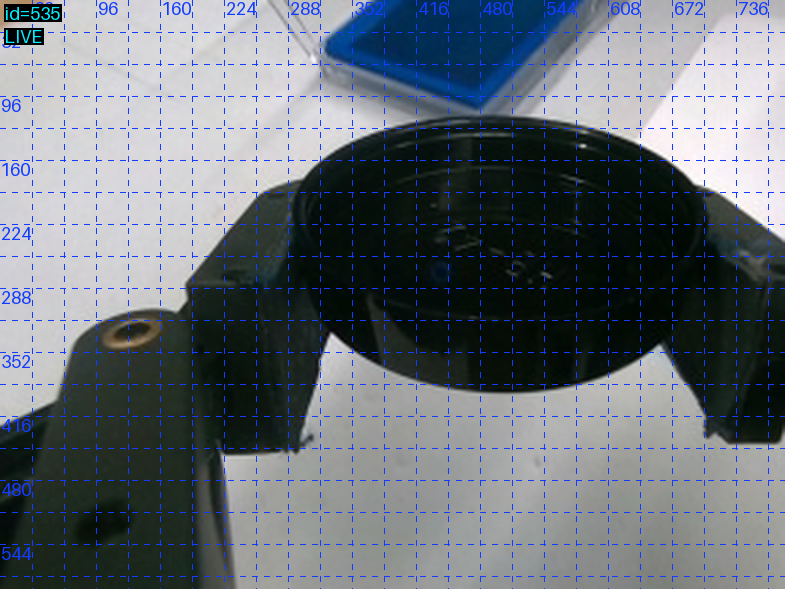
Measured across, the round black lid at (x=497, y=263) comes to 5 centimetres.
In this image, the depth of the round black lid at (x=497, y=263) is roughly 10 centimetres.
